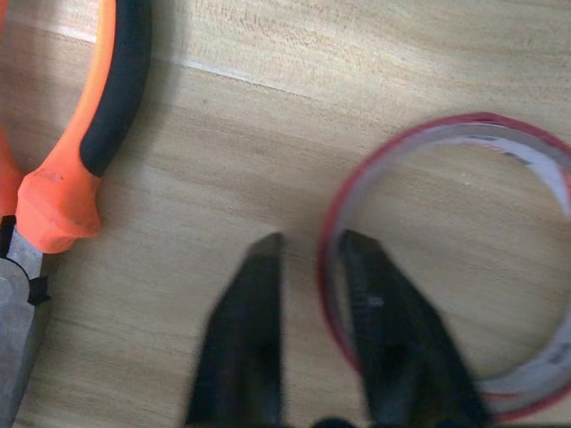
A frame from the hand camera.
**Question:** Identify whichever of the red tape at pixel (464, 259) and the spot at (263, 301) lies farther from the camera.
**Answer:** the red tape at pixel (464, 259)

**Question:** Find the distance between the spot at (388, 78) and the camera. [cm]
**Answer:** 10.1 centimetres

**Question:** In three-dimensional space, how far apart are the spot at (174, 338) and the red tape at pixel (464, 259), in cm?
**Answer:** 9.9 centimetres

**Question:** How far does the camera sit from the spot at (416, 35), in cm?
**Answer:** 9.8 centimetres

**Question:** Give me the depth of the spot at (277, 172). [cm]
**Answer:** 10.7 centimetres

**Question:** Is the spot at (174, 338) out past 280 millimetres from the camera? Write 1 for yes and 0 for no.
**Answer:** 0

